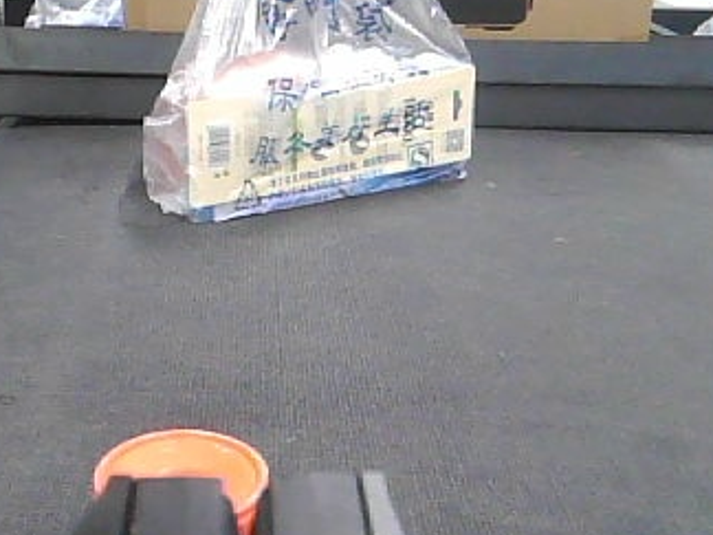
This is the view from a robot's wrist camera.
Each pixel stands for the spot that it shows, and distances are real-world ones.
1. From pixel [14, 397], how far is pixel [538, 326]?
26.1 cm.
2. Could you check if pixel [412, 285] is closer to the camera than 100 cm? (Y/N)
Y.
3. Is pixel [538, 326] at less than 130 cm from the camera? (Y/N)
Y.
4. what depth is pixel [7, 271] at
60.1 cm.
